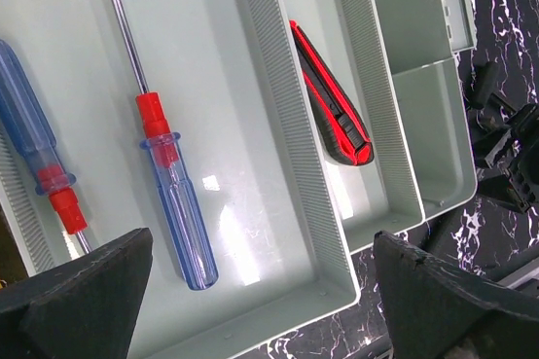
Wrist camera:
Q: Work out how far the red-and-black utility knife at <334, 102> is from the camera's viewpoint.
A: Roughly 33.0 centimetres
Q: Where is the red-and-black utility knife at <334, 102> left-right relative to the gripper fingers, and how far?
A: 6.1 centimetres right
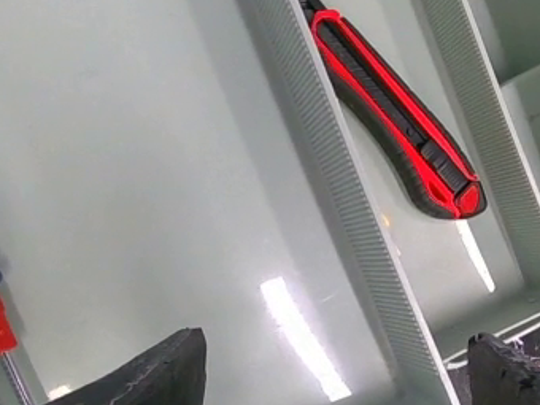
Q: Work out how far the red utility knife at <389, 107> is from the camera's viewpoint.
A: Roughly 34.7 centimetres
Q: Where is the red utility knife at <389, 107> left-right relative to the gripper fingers, and how far?
A: 2.7 centimetres right
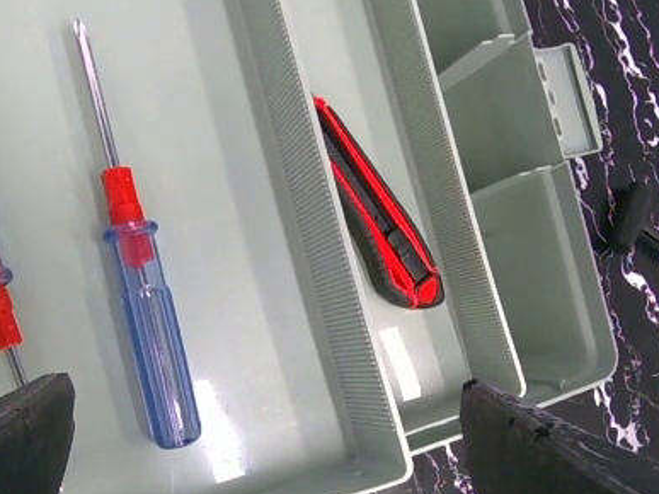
Q: Work out how far the red utility knife at <380, 222> is from the camera's viewpoint.
A: Roughly 39.5 centimetres
Q: Where is the red utility knife at <380, 222> left-right relative to the gripper fingers, and how far?
A: 6.5 centimetres right
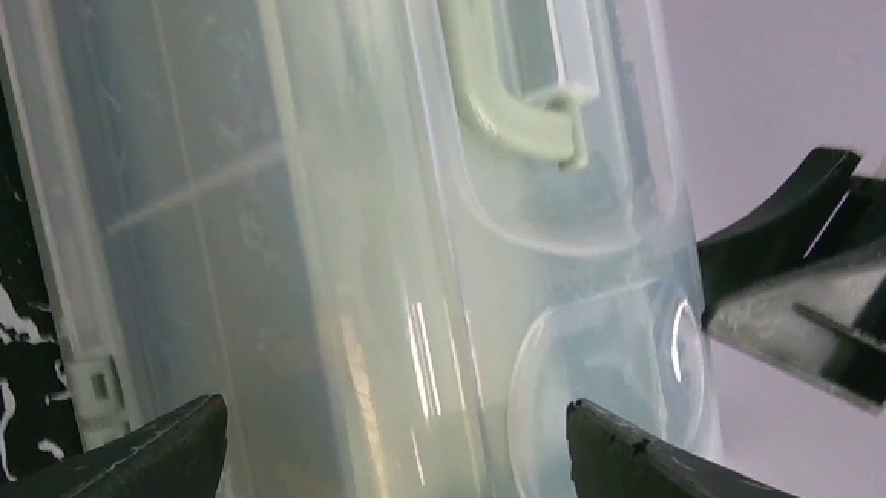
Q: Work out how far the glossy translucent toolbox at <293, 190> is from the camera's viewpoint.
A: Roughly 12.9 centimetres
Q: Where is the glossy translucent toolbox at <293, 190> left-right relative to the gripper fingers, and how far?
A: 2.1 centimetres left
